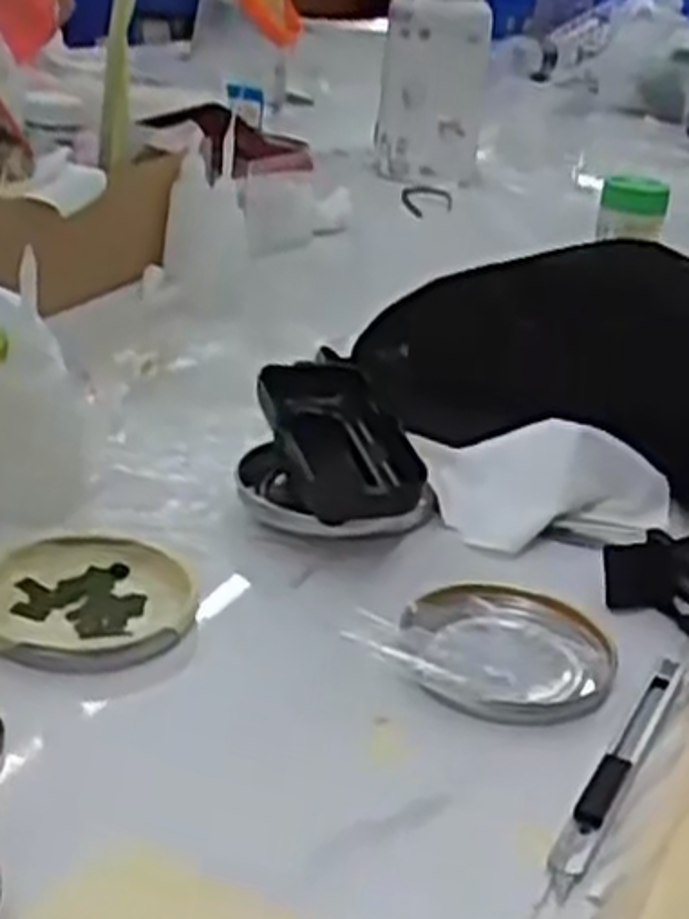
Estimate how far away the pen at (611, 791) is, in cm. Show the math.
Opposite edges: (674, 660), (555, 888)
Physical size across the view ≈ 8.6 cm
Size in the image = √((674 - 555)² + (888 - 660)²) = 257 px
Focal length ≈ 1290 px
Distance from the camera = focal length · physical size / size in the image = 1290 · 8.6 / 257 = 43.2 cm
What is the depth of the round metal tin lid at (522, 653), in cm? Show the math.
Opposite edges: (398, 630), (615, 678)
Physical size across the view ≈ 8.2 cm
Size in the image = √((615 - 398)² + (678 - 630)²) = 222 px
Distance from the camera = focal length · physical size / size in the image = 1290 · 8.2 / 222 = 47.6 cm
